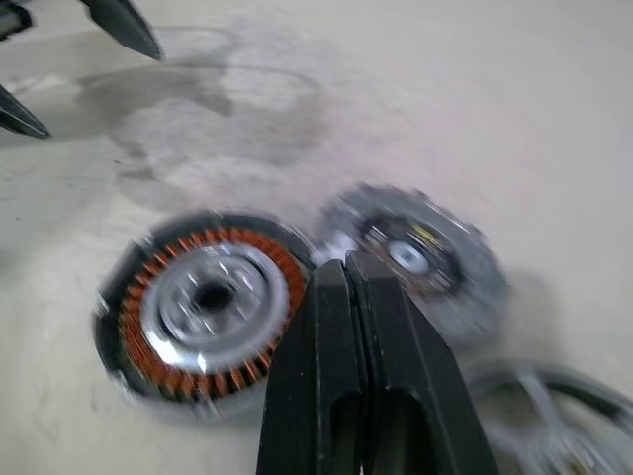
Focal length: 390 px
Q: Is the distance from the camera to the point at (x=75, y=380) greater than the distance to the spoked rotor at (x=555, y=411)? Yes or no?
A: Yes
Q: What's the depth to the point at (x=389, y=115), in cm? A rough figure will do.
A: Approx. 28 cm
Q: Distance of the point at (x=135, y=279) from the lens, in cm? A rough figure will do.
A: Approx. 17 cm
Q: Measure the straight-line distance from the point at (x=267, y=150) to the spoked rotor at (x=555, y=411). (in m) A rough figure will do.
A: Approx. 0.21 m
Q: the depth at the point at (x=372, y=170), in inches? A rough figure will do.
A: Approx. 10 in
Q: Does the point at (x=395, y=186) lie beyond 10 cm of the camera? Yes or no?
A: Yes
